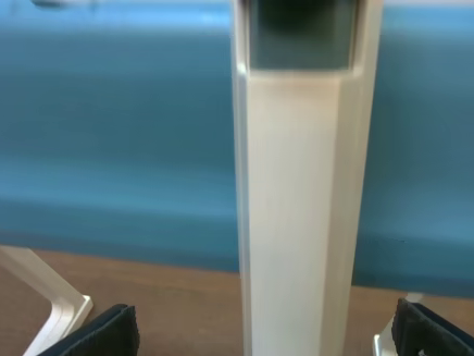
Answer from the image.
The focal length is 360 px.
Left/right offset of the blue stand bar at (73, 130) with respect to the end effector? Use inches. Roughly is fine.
To line the gripper up with the blue stand bar at (73, 130), it needs to move 2 in left.
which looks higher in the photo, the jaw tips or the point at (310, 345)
The jaw tips are higher in the photo.
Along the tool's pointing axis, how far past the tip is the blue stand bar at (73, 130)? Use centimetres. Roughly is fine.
Ignoring sideways offset, the blue stand bar at (73, 130) is ahead of the fingertips along the approach axis by 3 cm.
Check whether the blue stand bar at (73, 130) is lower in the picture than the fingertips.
No.
